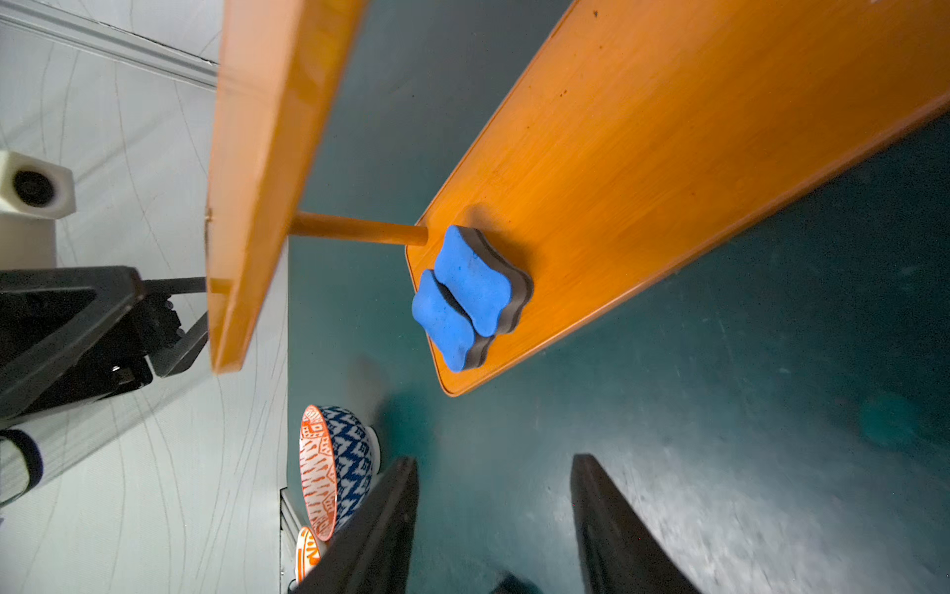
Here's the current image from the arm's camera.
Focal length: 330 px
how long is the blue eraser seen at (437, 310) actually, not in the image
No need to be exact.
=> About 64 mm
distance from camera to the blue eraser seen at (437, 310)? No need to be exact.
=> About 219 mm
